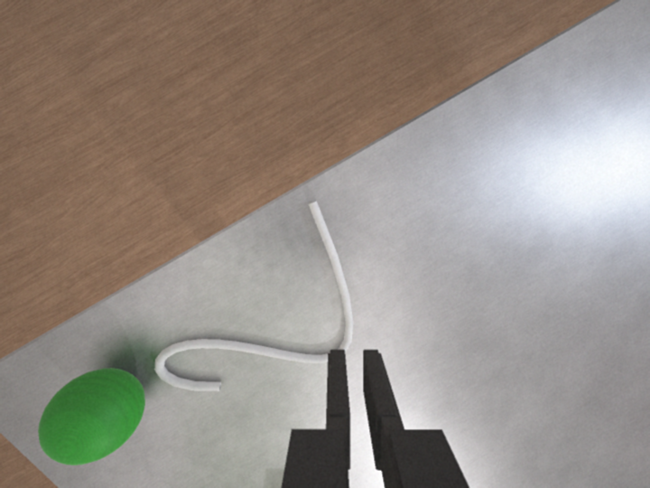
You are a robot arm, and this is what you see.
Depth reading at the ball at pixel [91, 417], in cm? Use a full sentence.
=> The depth at the ball at pixel [91, 417] is 17.2 cm.
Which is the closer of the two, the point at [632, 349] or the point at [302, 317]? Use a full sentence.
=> Between the point at [632, 349] and the point at [302, 317], the one that comes first in depth is the point at [302, 317].
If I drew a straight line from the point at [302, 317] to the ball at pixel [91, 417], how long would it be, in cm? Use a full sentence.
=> distance from the point at [302, 317] to the ball at pixel [91, 417] is roughly 14.6 cm
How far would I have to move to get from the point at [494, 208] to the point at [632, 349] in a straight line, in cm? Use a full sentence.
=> The straight-line distance between the point at [494, 208] and the point at [632, 349] is 22.4 cm.
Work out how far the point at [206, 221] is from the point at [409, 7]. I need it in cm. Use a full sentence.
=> The point at [206, 221] and the point at [409, 7] sit about 106.9 cm from each other.
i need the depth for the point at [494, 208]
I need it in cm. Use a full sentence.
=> The distance from the camera to the point at [494, 208] is 23.9 cm.
